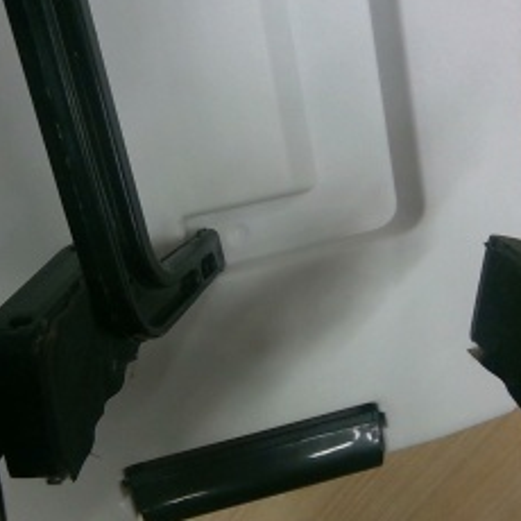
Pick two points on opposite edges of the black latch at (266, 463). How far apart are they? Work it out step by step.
Actual size ≈ 6.8 cm
Edge pixels: (131, 499), (383, 433)
Apparent size = sqrt((383 - 131)^2 + (499 - 433)^2) = 260 px
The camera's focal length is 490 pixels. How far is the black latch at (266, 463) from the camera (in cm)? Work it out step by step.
Depth = focal length * actual size / apparent size = 490 * 6.8 / 260 = 12.8 cm
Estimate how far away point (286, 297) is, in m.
0.12
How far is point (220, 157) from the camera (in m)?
0.12
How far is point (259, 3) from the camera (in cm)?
11.1
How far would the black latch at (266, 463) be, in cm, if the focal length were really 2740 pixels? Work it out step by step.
Depth = focal length * actual size / apparent size = 2740 * 6.8 / 260 = 71.7 cm
